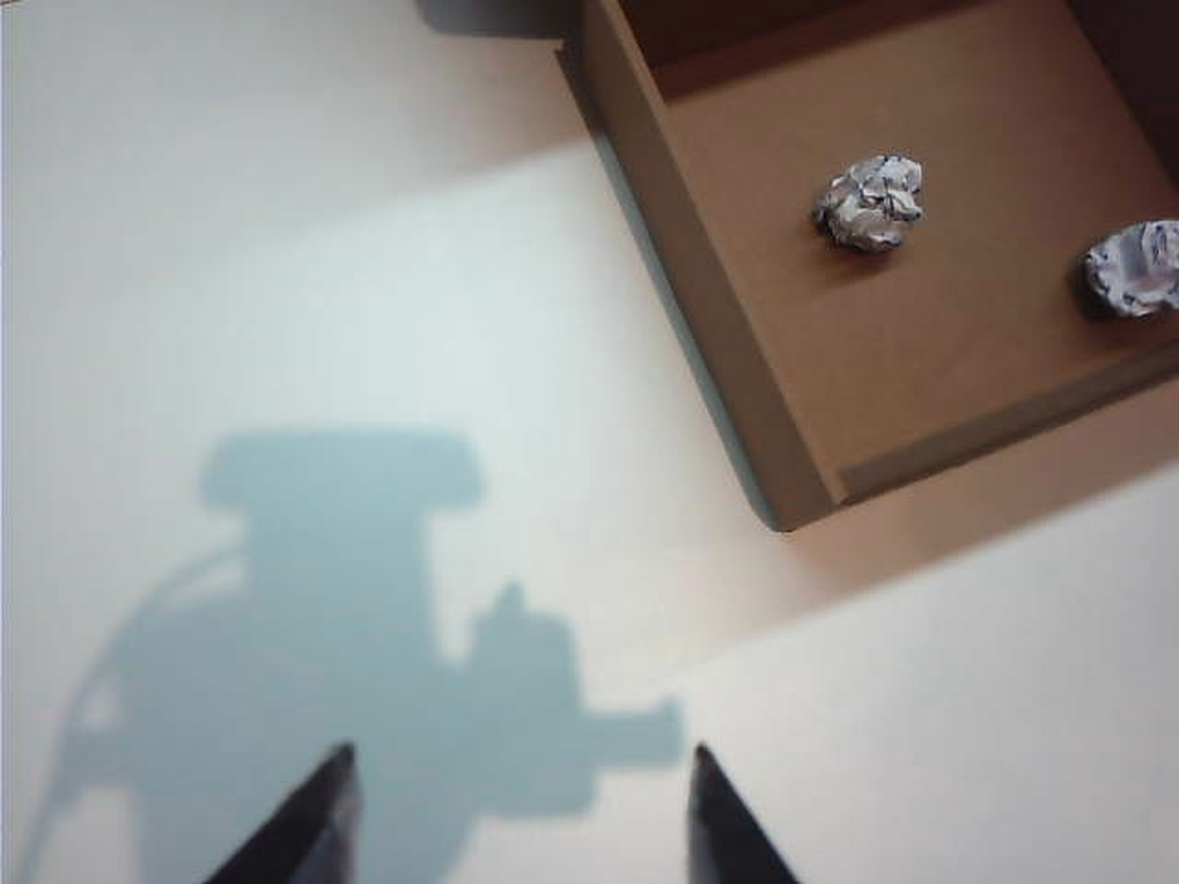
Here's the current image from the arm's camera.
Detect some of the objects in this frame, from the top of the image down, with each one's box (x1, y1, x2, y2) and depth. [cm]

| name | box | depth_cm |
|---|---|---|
| brown cardboard box | [584, 0, 1179, 529] | 32.8 |
| crumpled paper ball | [814, 155, 923, 252] | 29.3 |
| crumpled paper ball | [1083, 219, 1179, 317] | 29.2 |

